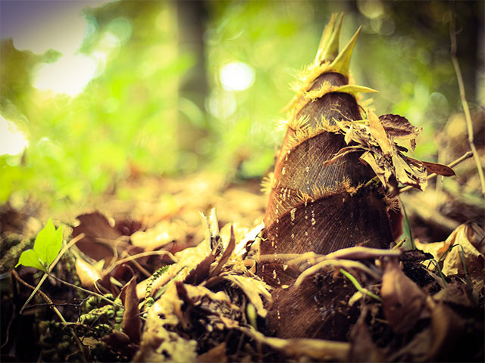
[request] Quick one: depth of the curled dead leaf near 131,311? [meters]
[reply] 0.229 metres.
[request] Can you tell me whether the small green sprout or the point at 367,288 is closer to the camera?
[reply] The point at 367,288.
[request] How far is the pointed leaf tip near 345,57 from the small green sprout near 43,248? [meters]
[reply] 0.233 metres.
[request] Along the viewing direction, how far away is the pointed leaf tip near 345,57? [meters]
[reply] 0.250 metres.
[request] How far does the point at 307,192 lie from the point of view of this shot? [meters]
[reply] 0.237 metres.
[request] Along the viewing direction, how far away is the point at 352,198? [meters]
[reply] 0.232 metres.
